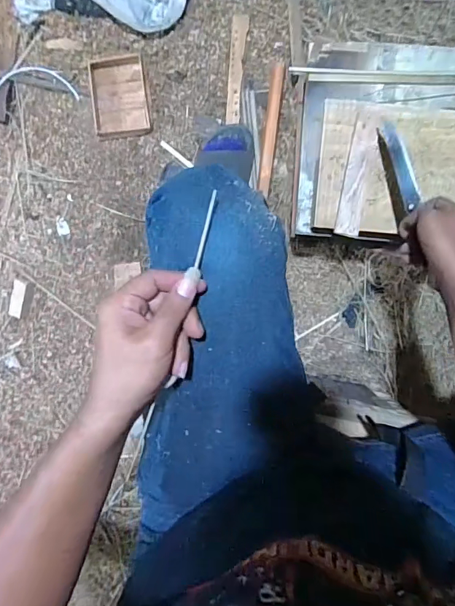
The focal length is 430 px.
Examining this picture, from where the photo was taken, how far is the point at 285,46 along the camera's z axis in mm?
818

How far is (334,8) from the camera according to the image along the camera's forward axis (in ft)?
2.564

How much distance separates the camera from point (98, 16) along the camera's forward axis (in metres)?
0.829

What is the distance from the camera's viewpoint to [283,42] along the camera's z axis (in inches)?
32.23

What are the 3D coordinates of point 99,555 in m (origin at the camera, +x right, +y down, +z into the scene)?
(-0.266, 0.516, 0.968)

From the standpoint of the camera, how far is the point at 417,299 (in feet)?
2.711

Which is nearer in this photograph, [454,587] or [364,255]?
[454,587]

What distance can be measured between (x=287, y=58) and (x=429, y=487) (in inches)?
30.90

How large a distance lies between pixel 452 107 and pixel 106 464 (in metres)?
0.689

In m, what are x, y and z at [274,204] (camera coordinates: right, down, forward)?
(0.095, -0.205, 0.838)

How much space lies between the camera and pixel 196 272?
365mm

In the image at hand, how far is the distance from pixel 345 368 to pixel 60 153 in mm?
761

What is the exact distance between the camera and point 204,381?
417 mm

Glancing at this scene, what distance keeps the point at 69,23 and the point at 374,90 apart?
65.6 centimetres

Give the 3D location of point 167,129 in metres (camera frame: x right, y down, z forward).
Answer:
(-0.129, -0.387, 0.894)

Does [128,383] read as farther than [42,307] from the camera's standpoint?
No

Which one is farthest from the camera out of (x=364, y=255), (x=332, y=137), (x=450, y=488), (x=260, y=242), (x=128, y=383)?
(x=364, y=255)

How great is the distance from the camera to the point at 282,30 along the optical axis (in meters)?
0.813

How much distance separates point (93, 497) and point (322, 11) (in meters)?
0.901

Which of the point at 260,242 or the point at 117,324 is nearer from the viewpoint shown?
the point at 117,324

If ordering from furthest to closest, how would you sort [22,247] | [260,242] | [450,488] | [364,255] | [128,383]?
[22,247] > [364,255] > [450,488] > [260,242] > [128,383]

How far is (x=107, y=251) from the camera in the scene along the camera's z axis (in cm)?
91.0

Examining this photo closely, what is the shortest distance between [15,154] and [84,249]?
268mm
